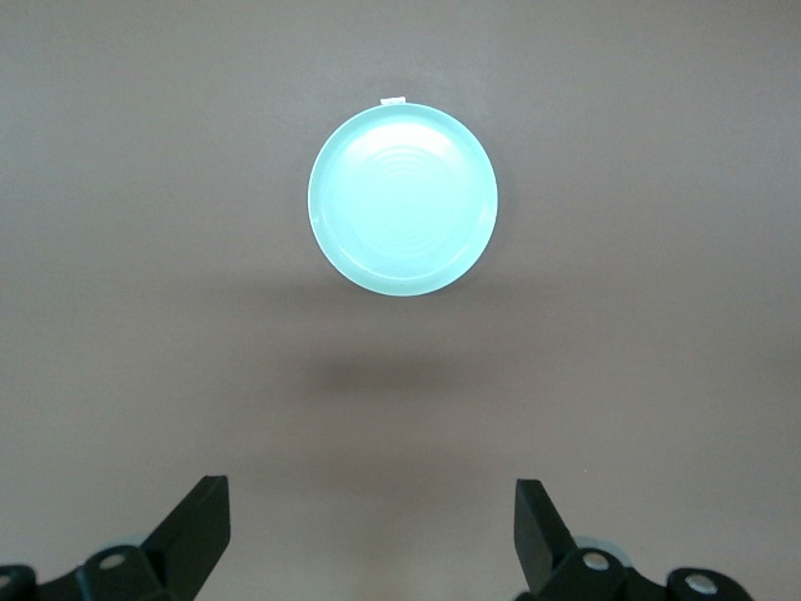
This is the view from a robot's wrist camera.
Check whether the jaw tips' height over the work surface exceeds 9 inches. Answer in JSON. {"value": true}
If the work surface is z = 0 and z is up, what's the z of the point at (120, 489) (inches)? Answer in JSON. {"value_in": 0.0}
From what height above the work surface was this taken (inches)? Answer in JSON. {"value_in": 19.7}
